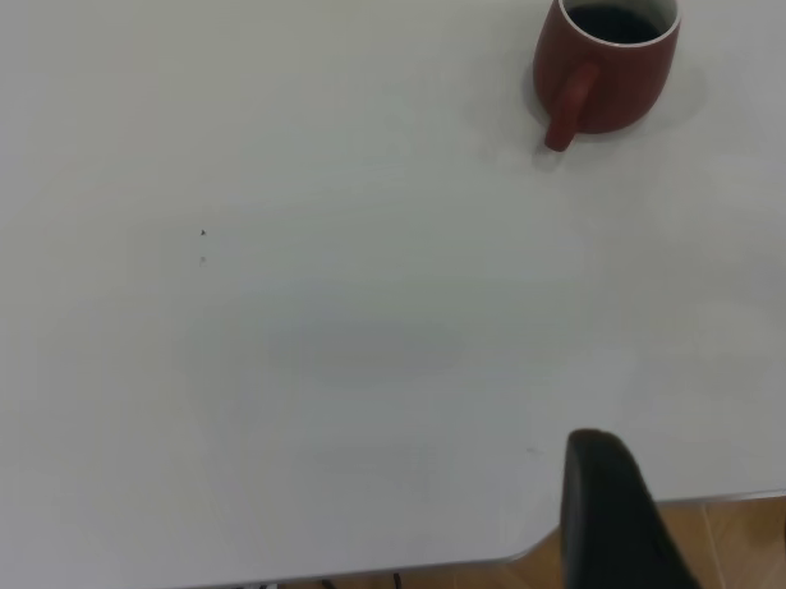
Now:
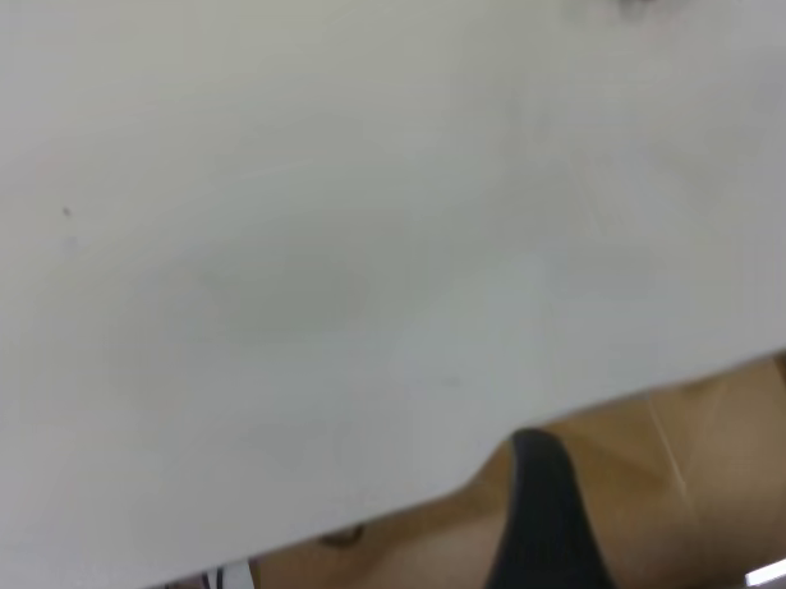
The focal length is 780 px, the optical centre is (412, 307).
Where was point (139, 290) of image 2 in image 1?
[250, 305]
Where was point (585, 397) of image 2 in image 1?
[658, 487]
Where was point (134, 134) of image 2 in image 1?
[274, 168]
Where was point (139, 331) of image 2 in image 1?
[243, 342]
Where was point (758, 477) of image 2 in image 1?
out of view
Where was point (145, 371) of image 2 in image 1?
[240, 379]
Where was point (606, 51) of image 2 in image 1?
[725, 162]
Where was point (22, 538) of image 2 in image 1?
[97, 512]
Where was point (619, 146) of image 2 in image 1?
[726, 251]
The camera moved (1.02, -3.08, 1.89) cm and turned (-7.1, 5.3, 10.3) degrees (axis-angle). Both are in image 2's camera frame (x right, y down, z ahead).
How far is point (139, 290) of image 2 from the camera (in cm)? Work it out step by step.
In image 1: (250, 305)
Lens distortion: small
Without the rotation = (250, 305) rotated by (7.1, -5.3, -10.3) degrees = (166, 244)
Parallax in y = 244 - 290 = -46 px
Pixels from centre = 244 - 307 = -63 px
Depth = (focal length × move down - pixels from centre × move ahead) / parallax = (780 × (-3.08) - (-63) × 1.89) / (-46) = (-2402.4 - (-119.07)) / (-46) = -2283.33 / (-46) = 49.6 cm
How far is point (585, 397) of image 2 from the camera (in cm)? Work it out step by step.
In image 1: (658, 487)
Lens distortion: small
Without the rotation = (658, 487) rotated by (7.1, -5.3, -10.3) degrees = (596, 346)
Parallax in y = 346 - 397 = -51 px
Pixels from centre = 346 - 307 = 39 px
Depth = (focal length × move down - pixels from centre × move ahead) / parallax = (780 × (-3.08) - 39 × 1.89) / (-51) = (-2402.4 - 73.71) / (-51) = -2476.11 / (-51) = 48.6 cm
